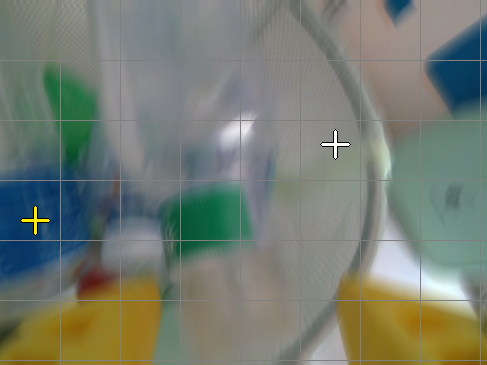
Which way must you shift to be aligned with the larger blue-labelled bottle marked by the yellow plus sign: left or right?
left
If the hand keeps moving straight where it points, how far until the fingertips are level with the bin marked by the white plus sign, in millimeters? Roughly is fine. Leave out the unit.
115
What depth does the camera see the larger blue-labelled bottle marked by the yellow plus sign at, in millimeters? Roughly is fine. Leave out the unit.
136
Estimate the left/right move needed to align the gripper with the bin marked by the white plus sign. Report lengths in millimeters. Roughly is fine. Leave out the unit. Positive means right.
56
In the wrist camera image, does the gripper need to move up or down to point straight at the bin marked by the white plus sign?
up
